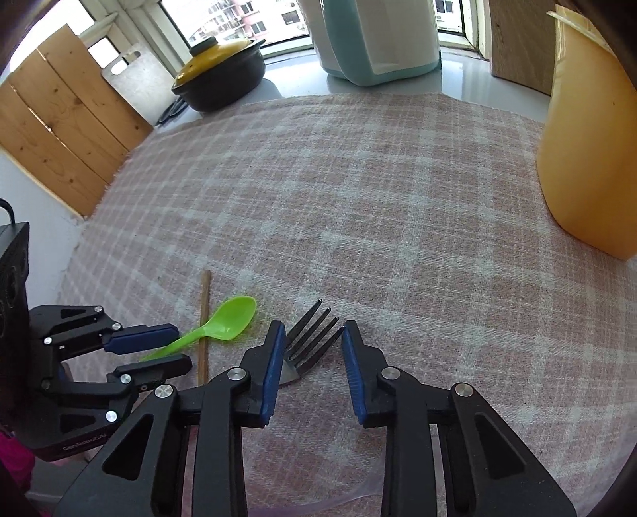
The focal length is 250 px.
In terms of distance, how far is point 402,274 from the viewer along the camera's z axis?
0.131 m

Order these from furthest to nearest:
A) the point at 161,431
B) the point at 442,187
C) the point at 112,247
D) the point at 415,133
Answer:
the point at 112,247 > the point at 415,133 > the point at 442,187 > the point at 161,431

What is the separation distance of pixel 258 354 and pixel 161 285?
150 mm

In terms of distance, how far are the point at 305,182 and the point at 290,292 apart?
87mm

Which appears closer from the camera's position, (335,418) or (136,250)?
(335,418)

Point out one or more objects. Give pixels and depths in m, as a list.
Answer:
- fork (313,345): 0.129 m

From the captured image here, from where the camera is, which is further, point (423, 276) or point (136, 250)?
point (136, 250)

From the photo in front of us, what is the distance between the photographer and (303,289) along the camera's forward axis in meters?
0.145

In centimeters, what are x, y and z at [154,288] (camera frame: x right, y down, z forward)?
(-14.6, 2.2, 18.9)

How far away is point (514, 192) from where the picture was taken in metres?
0.125

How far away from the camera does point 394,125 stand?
0.599 feet

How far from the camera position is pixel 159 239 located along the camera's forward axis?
0.215 m

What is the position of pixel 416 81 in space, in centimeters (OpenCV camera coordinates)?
(12.1, -21.6, 21.0)

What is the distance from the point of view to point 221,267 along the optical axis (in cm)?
17.2

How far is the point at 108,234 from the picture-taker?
276 mm

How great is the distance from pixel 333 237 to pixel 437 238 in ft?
0.211

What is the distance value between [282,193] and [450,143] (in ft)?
0.467

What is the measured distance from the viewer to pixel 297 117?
22.8 centimetres
